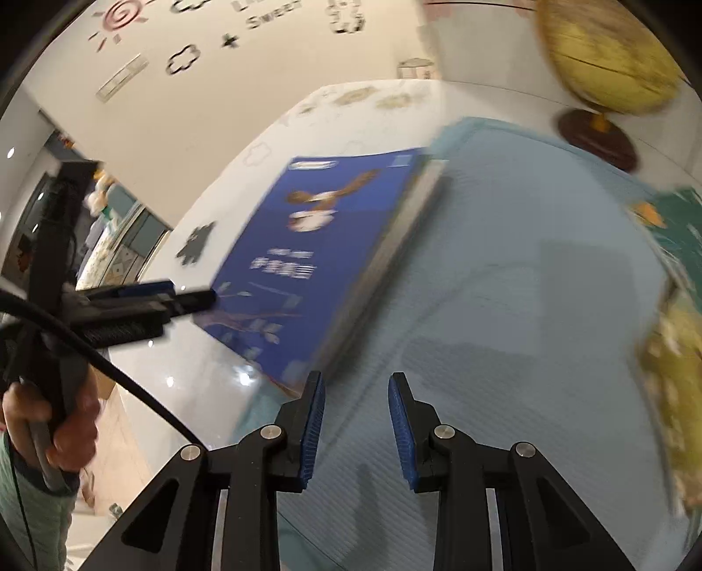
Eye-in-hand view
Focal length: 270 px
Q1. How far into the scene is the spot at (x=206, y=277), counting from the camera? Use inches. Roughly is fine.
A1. 12 inches.

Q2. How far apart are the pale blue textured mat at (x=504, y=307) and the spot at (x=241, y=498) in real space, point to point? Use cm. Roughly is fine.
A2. 17 centimeters.

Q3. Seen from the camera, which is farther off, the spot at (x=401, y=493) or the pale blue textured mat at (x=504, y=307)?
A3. The pale blue textured mat at (x=504, y=307).

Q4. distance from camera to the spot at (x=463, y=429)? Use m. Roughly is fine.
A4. 0.14 meters.

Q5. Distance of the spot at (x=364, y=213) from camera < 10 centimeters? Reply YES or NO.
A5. NO.

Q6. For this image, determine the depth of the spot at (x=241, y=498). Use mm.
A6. 47 millimeters.

